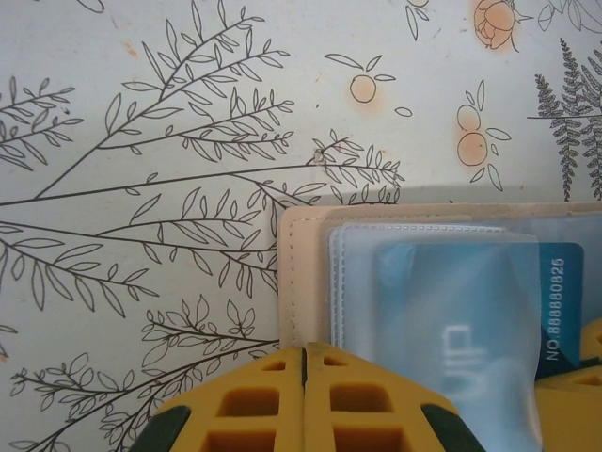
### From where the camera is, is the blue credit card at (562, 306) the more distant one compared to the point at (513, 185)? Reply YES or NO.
NO

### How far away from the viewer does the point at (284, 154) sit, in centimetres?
Around 9.7 cm.

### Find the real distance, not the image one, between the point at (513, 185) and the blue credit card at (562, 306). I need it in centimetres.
My estimate is 4.6 cm.

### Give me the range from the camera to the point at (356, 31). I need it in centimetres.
It's roughly 10.4 cm from the lens.

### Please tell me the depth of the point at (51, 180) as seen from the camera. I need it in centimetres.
Its depth is about 7.9 cm.

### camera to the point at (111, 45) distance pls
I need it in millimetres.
Roughly 82 mm from the viewpoint.

